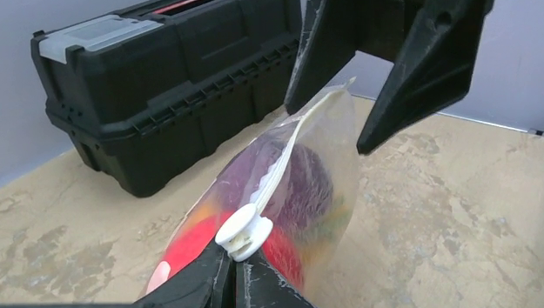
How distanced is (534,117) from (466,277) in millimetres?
379

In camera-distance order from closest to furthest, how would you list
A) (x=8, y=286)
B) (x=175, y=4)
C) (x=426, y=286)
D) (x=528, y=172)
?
(x=426, y=286) < (x=8, y=286) < (x=528, y=172) < (x=175, y=4)

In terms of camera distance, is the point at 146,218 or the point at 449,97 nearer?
the point at 449,97

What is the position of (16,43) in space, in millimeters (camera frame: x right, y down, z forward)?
(-392, -171, 566)

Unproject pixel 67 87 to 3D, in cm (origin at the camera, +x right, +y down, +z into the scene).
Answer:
(-26.0, -8.4, 46.8)

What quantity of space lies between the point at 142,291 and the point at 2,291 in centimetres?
16.8

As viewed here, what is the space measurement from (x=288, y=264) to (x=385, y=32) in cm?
16.9

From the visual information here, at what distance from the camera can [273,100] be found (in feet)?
2.234

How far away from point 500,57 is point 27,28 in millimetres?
739

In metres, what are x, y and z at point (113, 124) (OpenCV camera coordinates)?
(-0.190, -0.035, 0.443)

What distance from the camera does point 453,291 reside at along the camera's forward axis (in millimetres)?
363

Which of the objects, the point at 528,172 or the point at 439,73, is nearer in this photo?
the point at 439,73

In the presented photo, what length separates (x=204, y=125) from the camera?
55.5cm

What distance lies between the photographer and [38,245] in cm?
46.0

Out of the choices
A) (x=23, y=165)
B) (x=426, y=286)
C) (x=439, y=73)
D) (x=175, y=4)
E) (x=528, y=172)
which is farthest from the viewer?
(x=23, y=165)

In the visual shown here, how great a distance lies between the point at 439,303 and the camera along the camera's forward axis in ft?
1.162

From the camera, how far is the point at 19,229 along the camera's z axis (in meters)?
0.488

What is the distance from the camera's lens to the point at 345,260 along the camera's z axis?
15.89 inches

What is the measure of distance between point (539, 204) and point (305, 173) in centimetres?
38.0

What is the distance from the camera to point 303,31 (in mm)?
249

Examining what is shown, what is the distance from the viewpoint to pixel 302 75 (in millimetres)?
251

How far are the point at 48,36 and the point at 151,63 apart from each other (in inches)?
5.86
